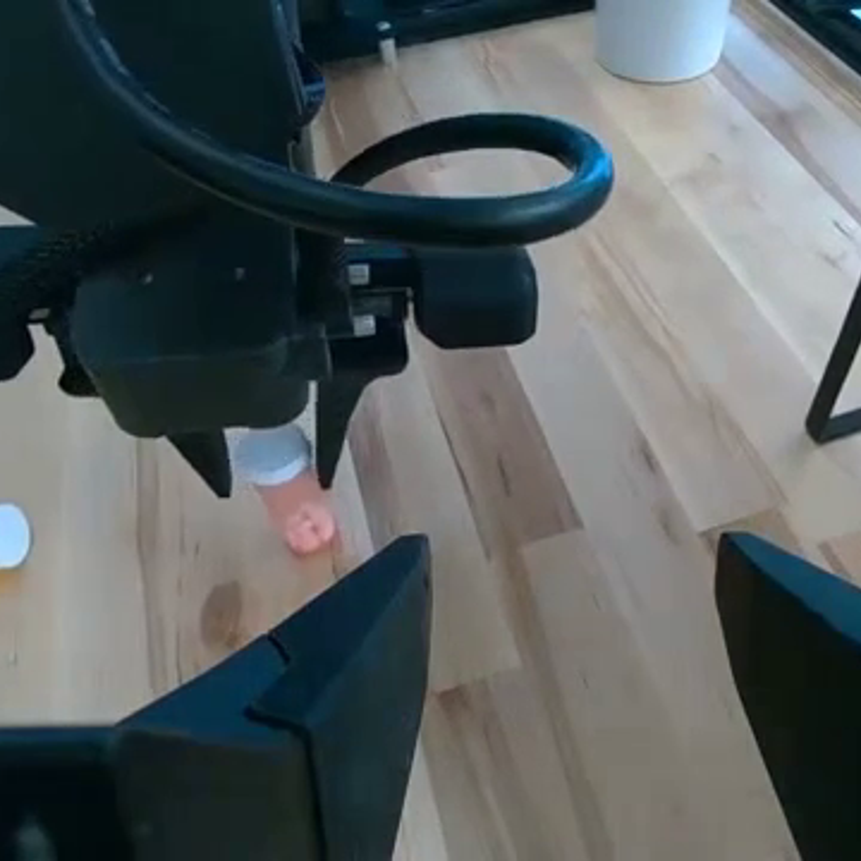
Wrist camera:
Compute the distance along the gripper's forward axis from the finger tips to the white cap located at (1,534). Report lengths in millimetres. Number only.
190

Where's the white cap located at (1,534) relative to the claw, left or right?
left

